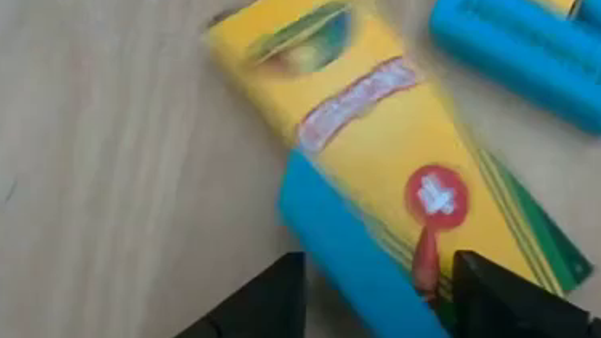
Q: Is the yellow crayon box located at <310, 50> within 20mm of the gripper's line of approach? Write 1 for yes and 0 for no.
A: 0
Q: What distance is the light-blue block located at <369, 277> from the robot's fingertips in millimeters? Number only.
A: 16
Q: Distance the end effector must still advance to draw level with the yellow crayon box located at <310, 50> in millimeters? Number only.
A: 15
